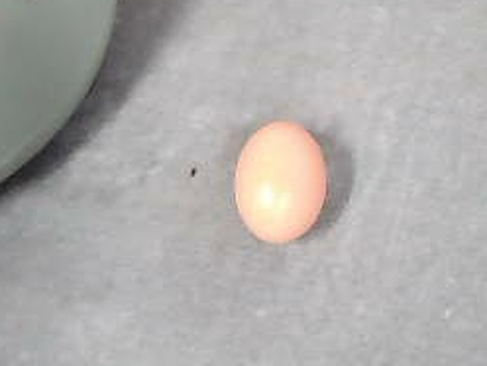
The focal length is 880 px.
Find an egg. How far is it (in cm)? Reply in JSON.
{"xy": [283, 174], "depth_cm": 39.6}
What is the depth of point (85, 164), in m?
0.466
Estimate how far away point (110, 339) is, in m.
0.416
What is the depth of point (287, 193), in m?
0.394
